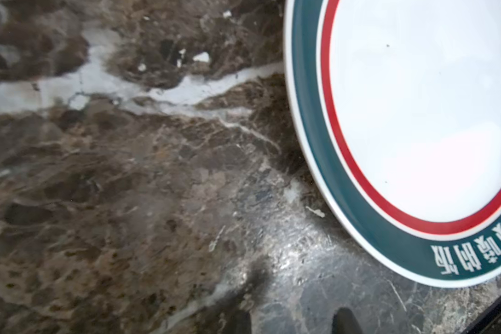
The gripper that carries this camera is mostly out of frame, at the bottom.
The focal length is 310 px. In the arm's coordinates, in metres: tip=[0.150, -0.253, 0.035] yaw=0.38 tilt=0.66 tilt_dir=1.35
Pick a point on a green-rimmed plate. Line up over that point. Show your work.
Green-rimmed plate: at (429, 60)
Where the gripper would land: (257, 297)
Gap right in the image ≈ 0.086 m
Gap up in the image ≈ 0.097 m
Image right, in the arm's axes = (cos(yaw), sin(yaw)) = (cos(0.38), sin(0.38)) = (0.929, 0.371)
Image up, in the arm's axes = (-sin(yaw), cos(yaw)) = (-0.371, 0.929)
Move = gap right * image right + gap up * image up = 0.086 * (0.929, 0.371) + 0.097 * (-0.371, 0.929) = (0.044, 0.122) m
Target = tip + move = (0.150, -0.253) + (0.044, 0.122) = (0.194, -0.131) m
Distance to move = sqrt(0.044^2 + 0.122^2) = 0.130 m
Lined up to begin with (within 0.02 m)? 0.130 >= 0.02, so no
